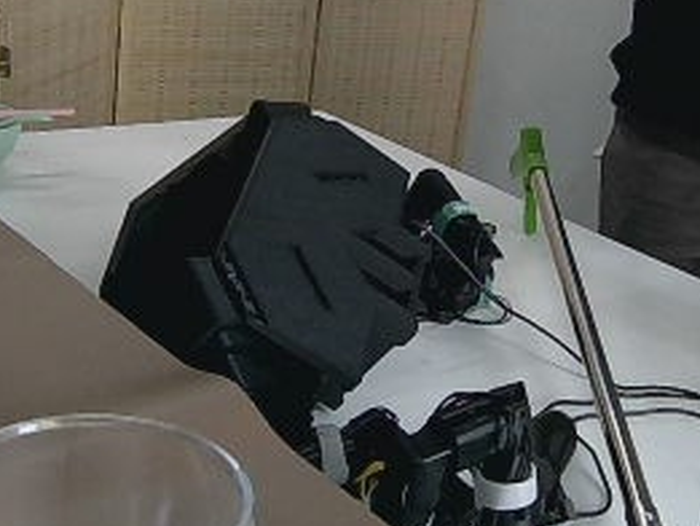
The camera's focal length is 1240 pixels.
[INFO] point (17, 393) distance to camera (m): 0.69
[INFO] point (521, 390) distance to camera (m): 0.77
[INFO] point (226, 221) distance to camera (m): 0.83
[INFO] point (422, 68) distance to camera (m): 2.56
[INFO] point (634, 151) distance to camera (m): 1.44
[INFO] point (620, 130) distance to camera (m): 1.46
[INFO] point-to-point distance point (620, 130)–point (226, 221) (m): 0.76
